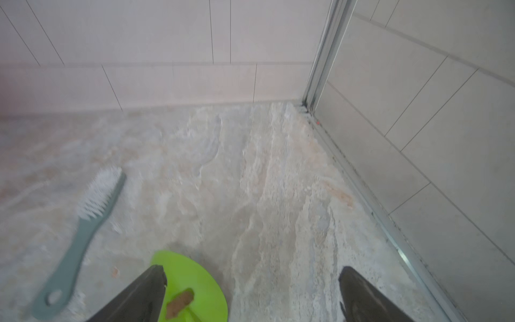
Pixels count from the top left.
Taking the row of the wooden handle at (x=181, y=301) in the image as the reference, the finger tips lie above it.
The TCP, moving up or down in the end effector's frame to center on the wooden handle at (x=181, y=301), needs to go 10.4 cm down.
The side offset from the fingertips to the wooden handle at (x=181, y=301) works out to 7.0 cm to the left.
